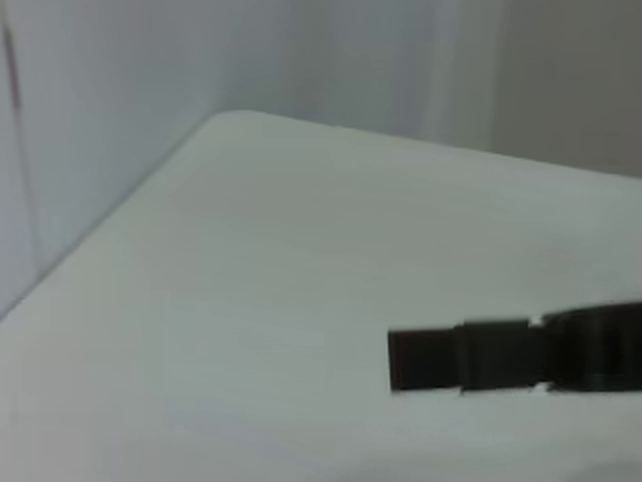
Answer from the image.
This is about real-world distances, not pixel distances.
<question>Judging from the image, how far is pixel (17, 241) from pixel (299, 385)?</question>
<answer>6.3 in.</answer>
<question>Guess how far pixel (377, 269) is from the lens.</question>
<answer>26.4 in.</answer>
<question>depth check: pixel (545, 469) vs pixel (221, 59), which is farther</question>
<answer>Pixel (221, 59).</answer>
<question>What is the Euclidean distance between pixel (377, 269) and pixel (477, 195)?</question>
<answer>4.1 in.</answer>
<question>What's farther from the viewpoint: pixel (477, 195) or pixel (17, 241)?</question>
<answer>Pixel (477, 195).</answer>
